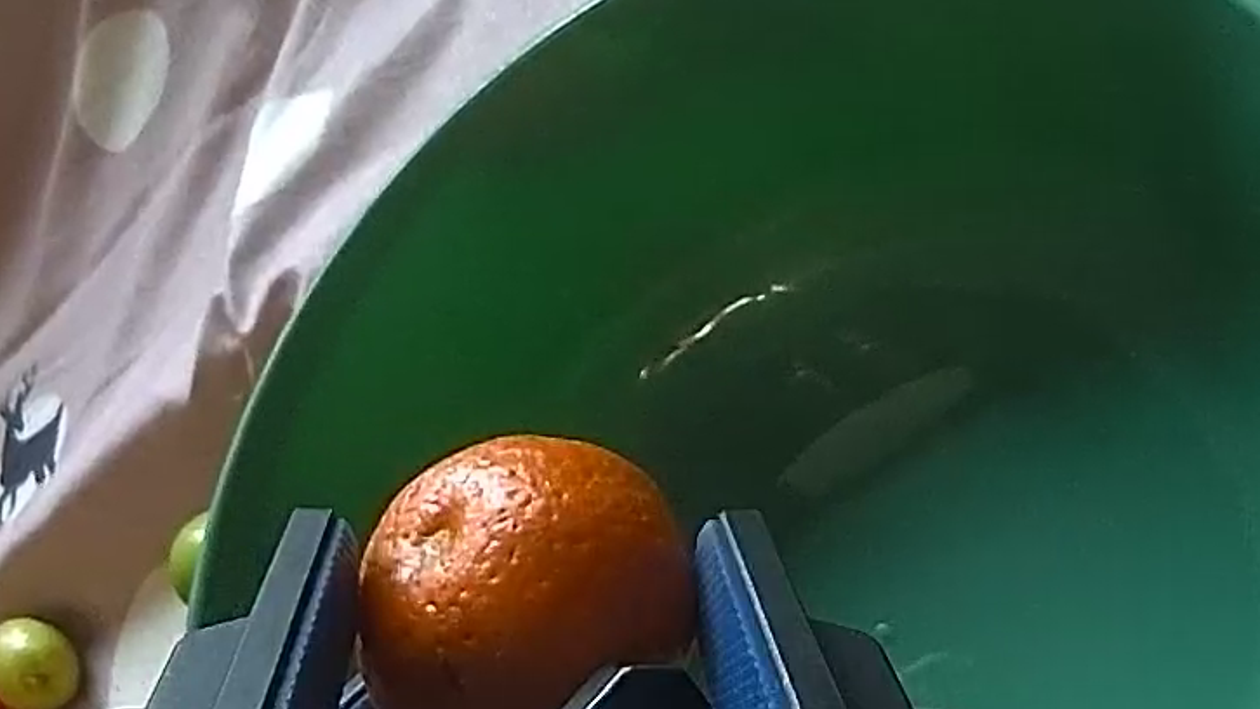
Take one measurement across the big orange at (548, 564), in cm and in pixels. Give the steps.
True span: about 3.9 cm
Endpoints: (365, 682), (659, 494)
Span in pixels = sqrt((659 - 365)^2 + (682 - 494)^2) = 349 px
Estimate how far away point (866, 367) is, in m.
0.201
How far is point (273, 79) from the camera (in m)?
0.405
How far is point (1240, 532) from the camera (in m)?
0.139
